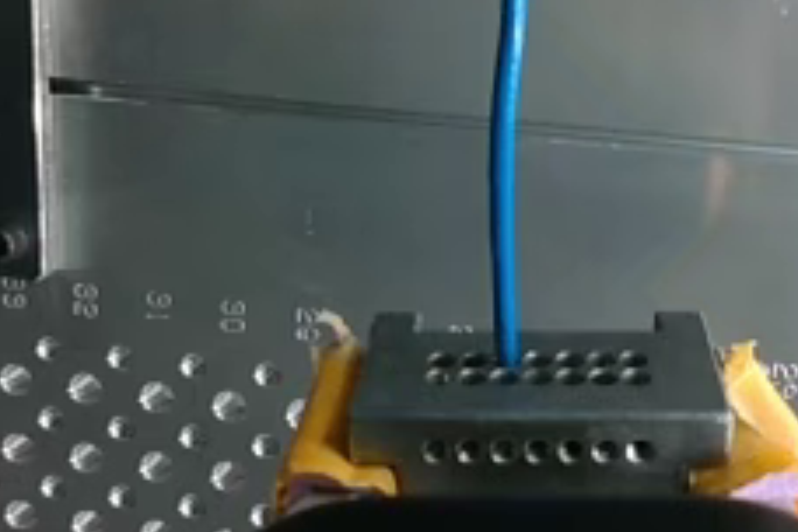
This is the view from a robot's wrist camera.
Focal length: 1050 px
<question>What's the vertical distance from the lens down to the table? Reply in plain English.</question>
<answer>The camera is 9.7 in above the table.</answer>
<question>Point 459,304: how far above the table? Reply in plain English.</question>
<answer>Relative to the table, the height of point 459,304 is 0.0 in.</answer>
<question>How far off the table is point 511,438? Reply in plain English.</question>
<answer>Measured up from the table, point 511,438 is at 5.7 in.</answer>
